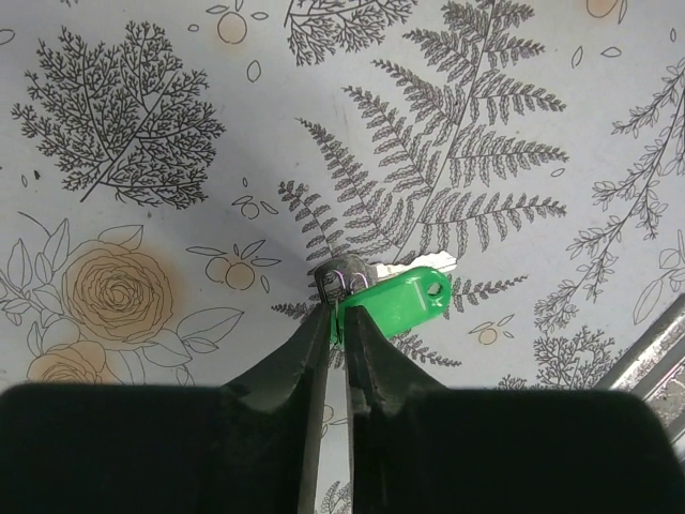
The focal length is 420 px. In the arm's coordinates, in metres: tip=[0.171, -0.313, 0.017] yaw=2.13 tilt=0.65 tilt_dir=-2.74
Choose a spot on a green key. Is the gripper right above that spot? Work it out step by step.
Green key: pixel (398, 300)
Spot straight below the gripper: (333, 311)
Offset right in the image ≈ 0.024 m
Offset up in the image ≈ 0.004 m
Image right, in the arm's axes = (cos(yaw), sin(yaw)) = (cos(2.13), sin(2.13)) = (-0.531, 0.848)
Image up, in the arm's axes = (-sin(yaw), cos(yaw)) = (-0.848, -0.531)
Move = offset right × image right + offset up × image up = 0.024 × (-0.531, 0.848) + 0.004 × (-0.848, -0.531) = (-0.016, 0.018) m
New position = tip + move = (0.171, -0.313) + (-0.016, 0.018) = (0.155, -0.295) m
Distance to move = √((-0.016)² + 0.018²) = 0.024 m
Lined up (within 0.02 m)? 0.024 ≥ 0.02, so no
